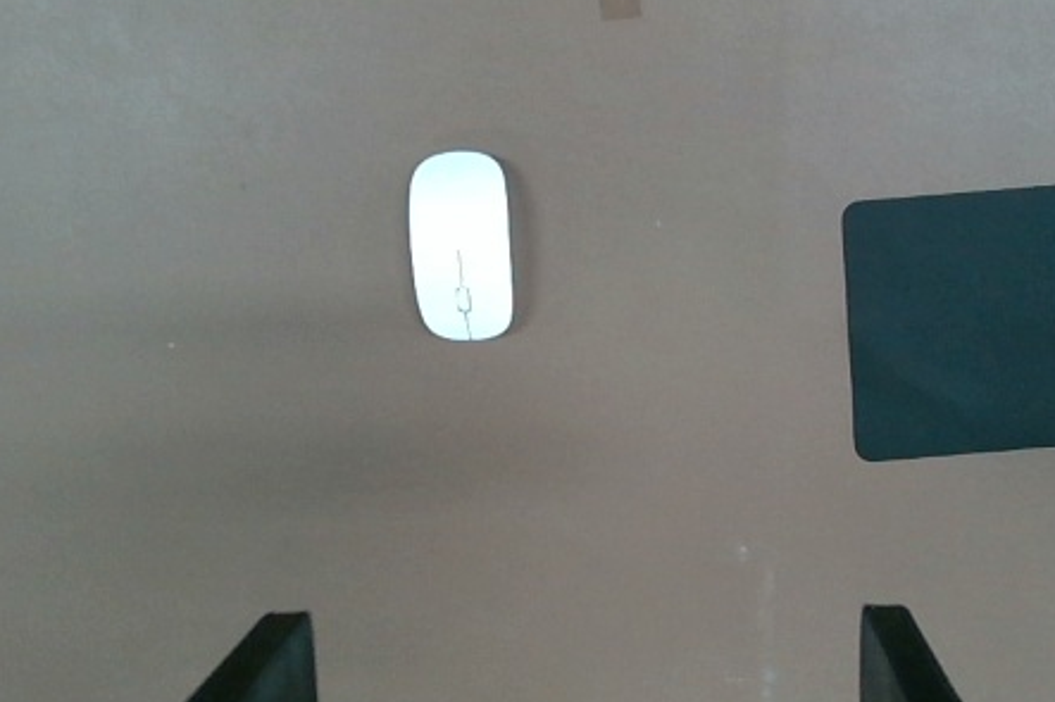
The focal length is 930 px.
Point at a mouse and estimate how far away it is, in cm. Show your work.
Position in the image: (460, 201)
Endpoints: (455, 151), (465, 338)
Span in pixels = √((465 - 455)² + (338 - 151)²) = 187 px
Actual span ≈ 11.2 cm
Depth = focal length × actual span / span in pixels = 930 × 11.2 / 187 = 55.7 cm
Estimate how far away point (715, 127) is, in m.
0.543
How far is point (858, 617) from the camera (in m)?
0.588
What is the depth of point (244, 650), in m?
0.135
